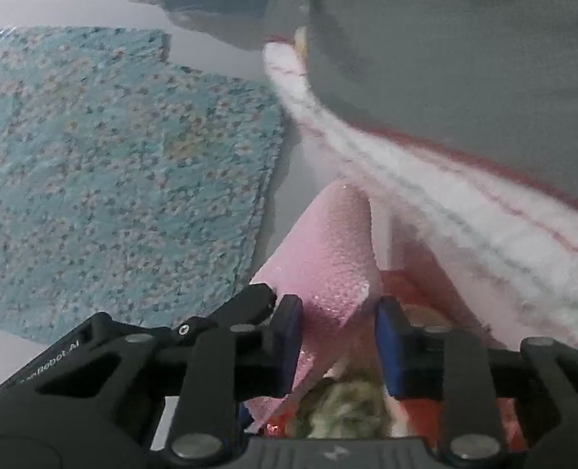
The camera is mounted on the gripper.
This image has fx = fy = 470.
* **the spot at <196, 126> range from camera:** 1.555 m
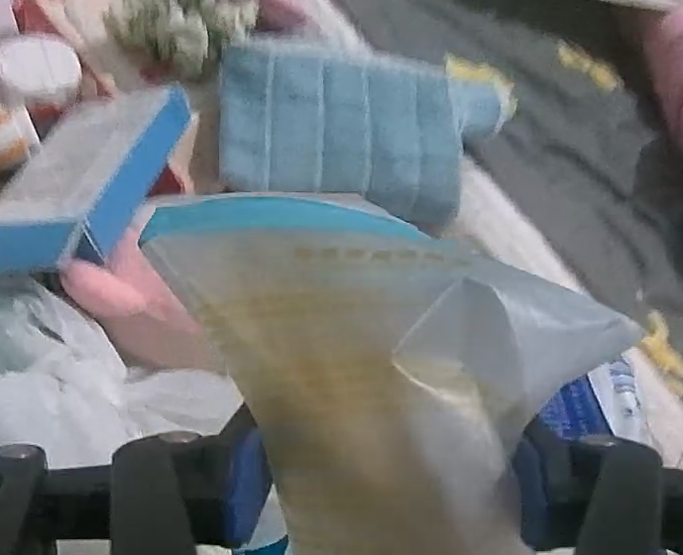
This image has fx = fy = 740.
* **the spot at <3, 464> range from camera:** 0.093 m
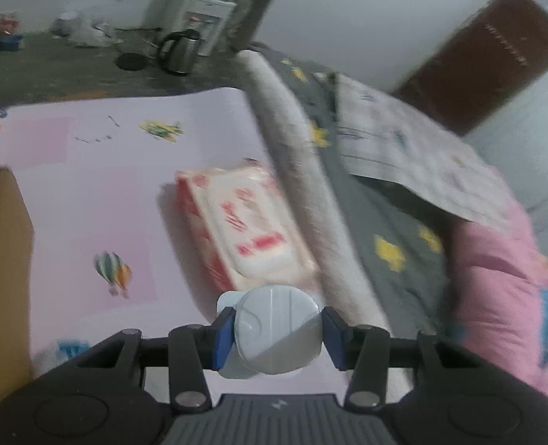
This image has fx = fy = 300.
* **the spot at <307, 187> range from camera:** 0.417 m
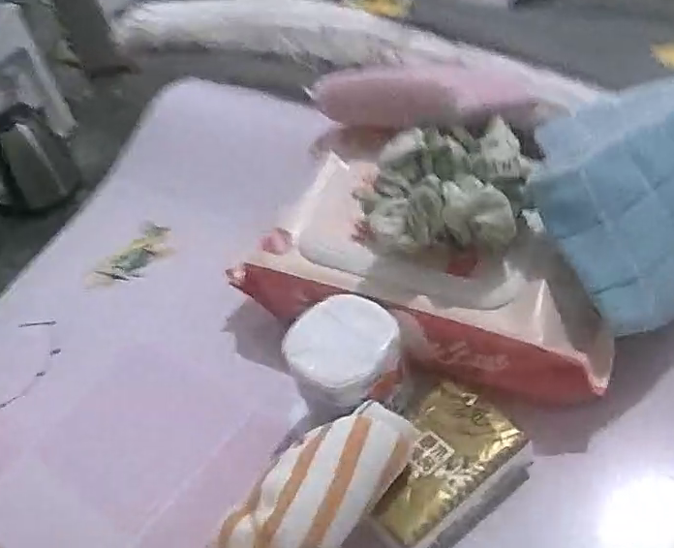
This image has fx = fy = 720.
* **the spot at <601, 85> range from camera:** 0.401 m
